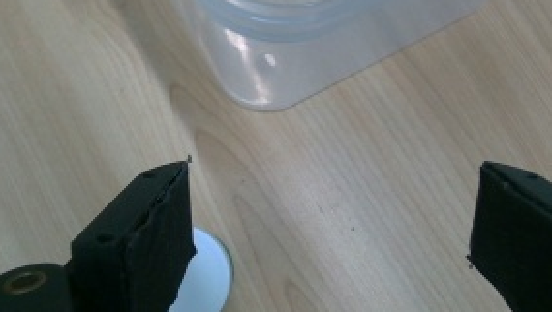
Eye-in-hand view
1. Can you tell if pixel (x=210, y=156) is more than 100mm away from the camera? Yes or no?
Yes.
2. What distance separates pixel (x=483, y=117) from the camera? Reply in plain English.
Pixel (x=483, y=117) appears at a camera distance of 232mm.
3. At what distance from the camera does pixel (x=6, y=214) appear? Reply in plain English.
Pixel (x=6, y=214) sits 205mm from the camera.
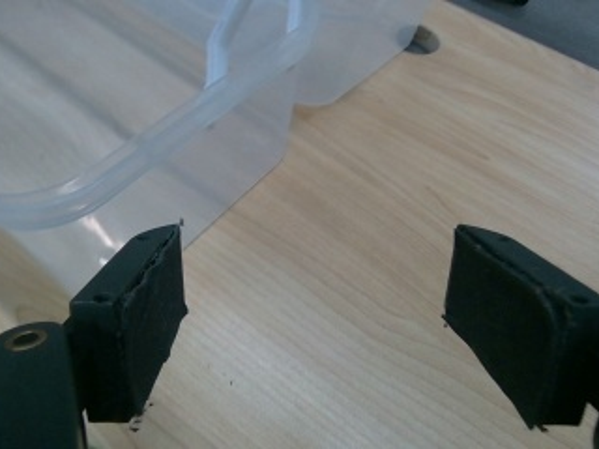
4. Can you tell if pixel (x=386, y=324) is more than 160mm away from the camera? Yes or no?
Yes.
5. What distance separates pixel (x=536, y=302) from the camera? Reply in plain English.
Pixel (x=536, y=302) appears at a camera distance of 72mm.
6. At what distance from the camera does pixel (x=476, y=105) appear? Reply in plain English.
Pixel (x=476, y=105) sits 345mm from the camera.
